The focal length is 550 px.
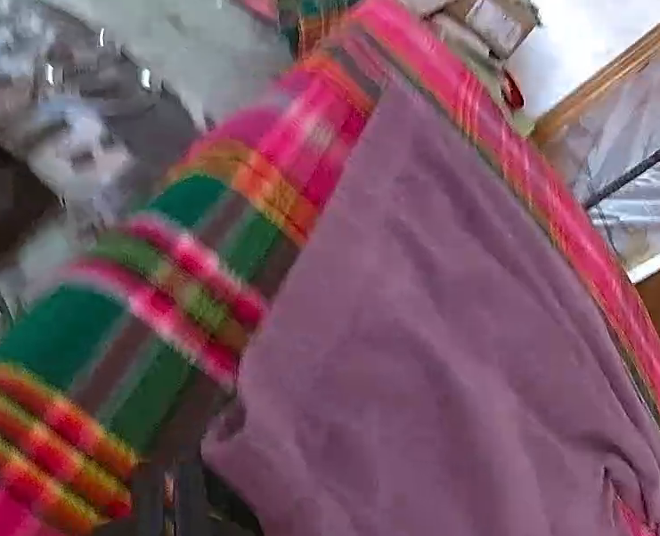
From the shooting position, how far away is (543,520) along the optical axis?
0.245 m

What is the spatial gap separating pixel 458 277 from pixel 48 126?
0.875 ft

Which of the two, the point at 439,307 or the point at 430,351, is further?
the point at 439,307

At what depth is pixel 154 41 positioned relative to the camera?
0.439m

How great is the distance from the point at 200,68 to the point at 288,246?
306mm

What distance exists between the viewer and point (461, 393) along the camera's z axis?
0.218 metres

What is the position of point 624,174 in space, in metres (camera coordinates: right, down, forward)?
(1.049, -0.341, 1.695)

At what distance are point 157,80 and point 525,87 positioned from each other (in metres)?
1.218

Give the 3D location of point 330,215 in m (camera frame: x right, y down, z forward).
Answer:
(0.001, -0.022, 0.232)

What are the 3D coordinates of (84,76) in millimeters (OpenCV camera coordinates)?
(-173, -148, 360)

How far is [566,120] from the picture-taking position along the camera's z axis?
1.394 metres

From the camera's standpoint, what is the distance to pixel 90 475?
0.419 ft

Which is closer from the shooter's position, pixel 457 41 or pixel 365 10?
pixel 365 10

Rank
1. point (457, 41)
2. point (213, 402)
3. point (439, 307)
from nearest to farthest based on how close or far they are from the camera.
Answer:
1. point (213, 402)
2. point (439, 307)
3. point (457, 41)

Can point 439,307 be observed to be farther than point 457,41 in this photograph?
No

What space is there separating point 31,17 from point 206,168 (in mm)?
281

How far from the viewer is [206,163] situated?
0.726 feet

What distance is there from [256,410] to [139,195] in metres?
0.231

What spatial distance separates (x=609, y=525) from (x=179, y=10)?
56.6cm

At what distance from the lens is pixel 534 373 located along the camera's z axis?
0.941 ft

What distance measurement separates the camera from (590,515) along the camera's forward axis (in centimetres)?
28.3

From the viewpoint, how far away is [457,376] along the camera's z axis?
221 mm

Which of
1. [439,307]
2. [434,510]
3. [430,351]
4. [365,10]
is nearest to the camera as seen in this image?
[434,510]
